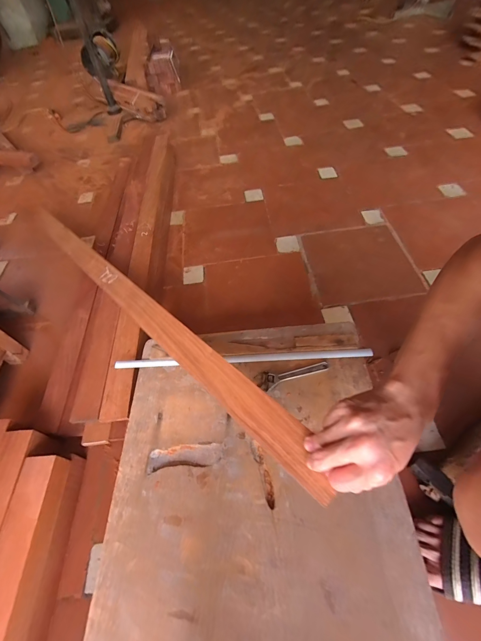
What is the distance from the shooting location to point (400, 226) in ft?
3.23

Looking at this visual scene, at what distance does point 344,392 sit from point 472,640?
0.38m

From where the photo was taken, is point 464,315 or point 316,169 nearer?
point 464,315

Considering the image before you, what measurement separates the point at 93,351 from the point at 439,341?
0.65 metres

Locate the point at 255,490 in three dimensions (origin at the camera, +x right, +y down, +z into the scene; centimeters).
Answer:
(2.3, 25.6, 44.9)

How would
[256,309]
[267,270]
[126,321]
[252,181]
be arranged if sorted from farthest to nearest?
[252,181] → [267,270] → [256,309] → [126,321]

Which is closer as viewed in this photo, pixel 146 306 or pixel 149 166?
pixel 146 306

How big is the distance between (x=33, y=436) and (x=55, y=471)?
81 millimetres

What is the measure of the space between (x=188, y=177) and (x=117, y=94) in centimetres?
73.1

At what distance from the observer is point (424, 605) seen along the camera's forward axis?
36.4 centimetres

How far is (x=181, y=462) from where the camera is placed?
19.04 inches

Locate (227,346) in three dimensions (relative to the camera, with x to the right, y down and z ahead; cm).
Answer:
(-2.6, 5.2, 58.8)

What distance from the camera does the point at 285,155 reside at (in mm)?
1252

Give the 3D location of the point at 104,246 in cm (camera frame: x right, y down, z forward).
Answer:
(-42.9, -23.2, 94.0)

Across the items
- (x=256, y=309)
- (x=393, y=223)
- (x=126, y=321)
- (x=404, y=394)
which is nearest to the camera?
(x=404, y=394)

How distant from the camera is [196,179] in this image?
47.70 inches

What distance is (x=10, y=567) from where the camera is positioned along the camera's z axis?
448mm

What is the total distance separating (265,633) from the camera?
0.36m

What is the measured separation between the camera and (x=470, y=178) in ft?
3.50

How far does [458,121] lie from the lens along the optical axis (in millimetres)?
1364

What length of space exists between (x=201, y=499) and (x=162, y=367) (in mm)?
243

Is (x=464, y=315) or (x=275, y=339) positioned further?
(x=275, y=339)

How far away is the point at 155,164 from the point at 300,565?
1.19 m
